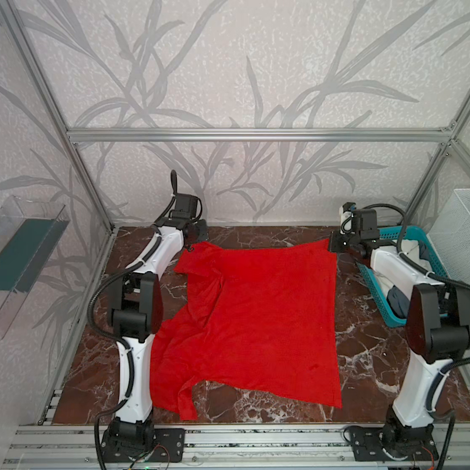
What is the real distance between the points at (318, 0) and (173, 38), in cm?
36.8
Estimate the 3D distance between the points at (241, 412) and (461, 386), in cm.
60.9
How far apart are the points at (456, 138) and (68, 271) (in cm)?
131.4
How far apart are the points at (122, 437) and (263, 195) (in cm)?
87.7
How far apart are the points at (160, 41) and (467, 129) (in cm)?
92.2
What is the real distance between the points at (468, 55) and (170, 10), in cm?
78.5
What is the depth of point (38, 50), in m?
0.80
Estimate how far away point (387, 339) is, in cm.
93.8
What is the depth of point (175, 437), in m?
0.76
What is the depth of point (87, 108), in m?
0.92
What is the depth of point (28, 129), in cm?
83.2
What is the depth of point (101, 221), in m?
1.23
